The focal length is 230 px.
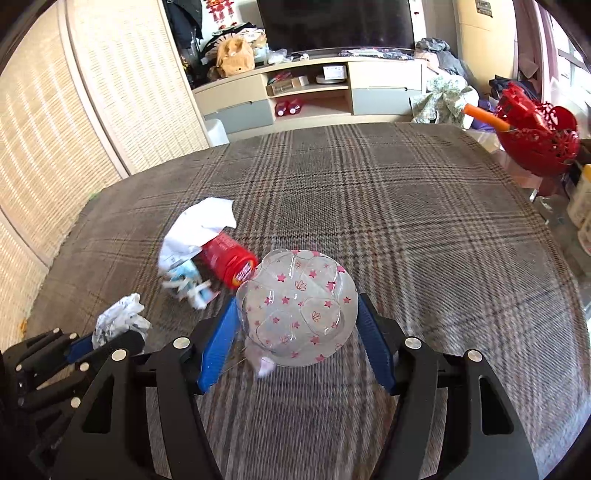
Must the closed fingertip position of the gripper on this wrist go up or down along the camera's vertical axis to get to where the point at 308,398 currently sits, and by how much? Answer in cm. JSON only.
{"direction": "down", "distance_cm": 6.8}

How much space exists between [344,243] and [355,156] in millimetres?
163

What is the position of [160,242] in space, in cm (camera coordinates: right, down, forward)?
(-17.7, -0.1, 26.3)

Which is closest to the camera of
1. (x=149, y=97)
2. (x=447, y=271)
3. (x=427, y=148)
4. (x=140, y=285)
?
(x=447, y=271)

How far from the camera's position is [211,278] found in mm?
208

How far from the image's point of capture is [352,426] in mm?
107

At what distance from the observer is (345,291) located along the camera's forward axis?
11.2 cm

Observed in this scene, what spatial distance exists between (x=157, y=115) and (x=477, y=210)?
99.8cm

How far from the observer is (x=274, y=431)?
0.113 meters

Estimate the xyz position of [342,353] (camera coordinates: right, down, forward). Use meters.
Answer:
(0.033, 0.077, 0.143)

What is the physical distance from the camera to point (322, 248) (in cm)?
20.7

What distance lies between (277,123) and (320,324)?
4.816ft

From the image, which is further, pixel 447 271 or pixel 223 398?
pixel 447 271

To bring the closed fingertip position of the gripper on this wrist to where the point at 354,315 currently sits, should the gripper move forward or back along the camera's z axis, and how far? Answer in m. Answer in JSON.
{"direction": "back", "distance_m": 0.023}

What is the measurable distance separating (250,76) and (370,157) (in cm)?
123.5

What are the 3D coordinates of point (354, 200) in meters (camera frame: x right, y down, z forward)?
(0.065, -0.047, 0.242)

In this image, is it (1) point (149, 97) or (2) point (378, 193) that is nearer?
(2) point (378, 193)

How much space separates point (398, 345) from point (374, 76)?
1432 mm

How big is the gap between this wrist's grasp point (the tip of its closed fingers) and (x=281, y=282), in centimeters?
2.3

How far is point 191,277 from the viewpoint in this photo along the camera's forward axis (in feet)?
0.601

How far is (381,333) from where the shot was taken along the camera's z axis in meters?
0.083

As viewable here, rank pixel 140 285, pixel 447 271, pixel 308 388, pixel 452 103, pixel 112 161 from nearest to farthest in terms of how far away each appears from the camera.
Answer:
pixel 308 388 < pixel 447 271 < pixel 140 285 < pixel 112 161 < pixel 452 103

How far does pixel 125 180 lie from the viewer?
1.569 feet

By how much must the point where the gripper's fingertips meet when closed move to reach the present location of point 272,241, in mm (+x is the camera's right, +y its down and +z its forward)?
(-24, -38, 95)

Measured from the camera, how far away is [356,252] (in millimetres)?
197

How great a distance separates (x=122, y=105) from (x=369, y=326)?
0.904 m

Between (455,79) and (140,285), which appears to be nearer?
(140,285)
